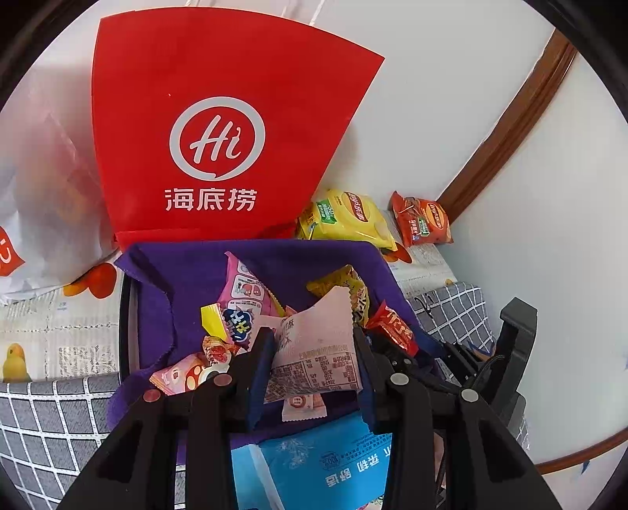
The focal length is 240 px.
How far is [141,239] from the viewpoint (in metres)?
0.219

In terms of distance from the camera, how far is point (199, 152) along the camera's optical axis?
0.572ft

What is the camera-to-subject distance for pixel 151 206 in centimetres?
19.7

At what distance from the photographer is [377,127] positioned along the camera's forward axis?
0.329 meters

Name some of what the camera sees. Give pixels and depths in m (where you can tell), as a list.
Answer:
- red paper bag (220, 137): 0.171 m
- blue pack (326, 463): 0.139 m
- pale pink packet (314, 341): 0.104 m
- white plastic bag (39, 177)

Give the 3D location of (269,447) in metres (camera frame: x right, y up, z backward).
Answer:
(-0.029, -0.127, -0.140)

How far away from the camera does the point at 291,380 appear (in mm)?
104

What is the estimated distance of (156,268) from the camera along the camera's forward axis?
0.232 metres

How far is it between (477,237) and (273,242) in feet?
1.771

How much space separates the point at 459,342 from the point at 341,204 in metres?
0.311

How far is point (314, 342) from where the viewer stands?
104mm

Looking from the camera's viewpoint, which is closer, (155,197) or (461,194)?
(155,197)

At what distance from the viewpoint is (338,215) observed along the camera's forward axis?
35.4cm

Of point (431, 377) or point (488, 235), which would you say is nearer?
point (431, 377)

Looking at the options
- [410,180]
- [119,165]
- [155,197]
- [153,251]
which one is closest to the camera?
[119,165]

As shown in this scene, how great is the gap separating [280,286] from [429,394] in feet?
0.787

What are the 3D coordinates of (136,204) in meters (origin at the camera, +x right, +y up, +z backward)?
(-0.172, 0.067, -0.187)

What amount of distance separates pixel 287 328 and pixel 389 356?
5.34 inches
